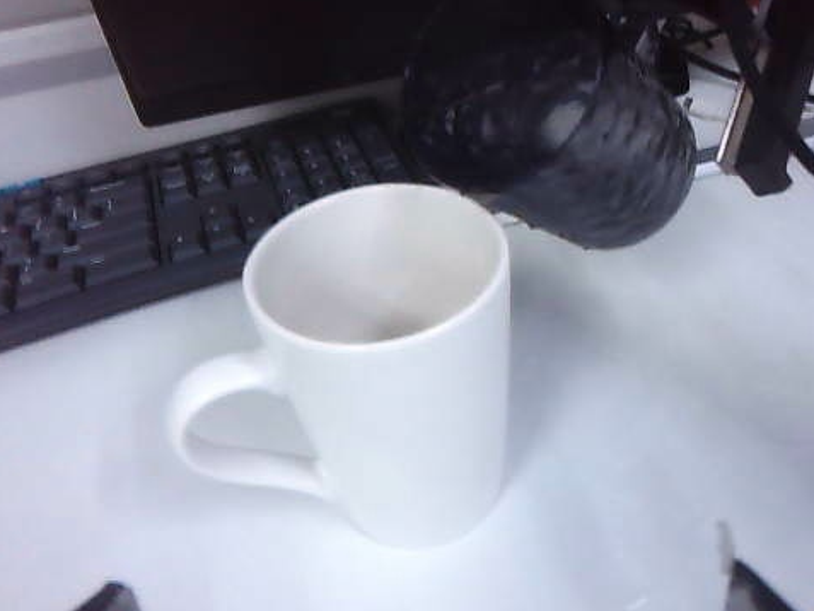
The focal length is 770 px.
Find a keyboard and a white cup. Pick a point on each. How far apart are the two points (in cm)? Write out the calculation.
Keyboard: pixel (52, 255), depth ≈ 42.1 cm
White cup: pixel (377, 285), depth ≈ 28.4 cm
Offset in the image plane ≈ 19.8 cm
Depth offset = 42.1 - 28.4 = 13.7 cm
Distance = √(offset in the image plane² + depth offset²) = √(19.8² + 13.7²) = 24.1 cm
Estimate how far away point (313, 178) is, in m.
0.457
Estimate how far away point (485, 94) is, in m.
0.242
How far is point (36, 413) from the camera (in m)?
0.370
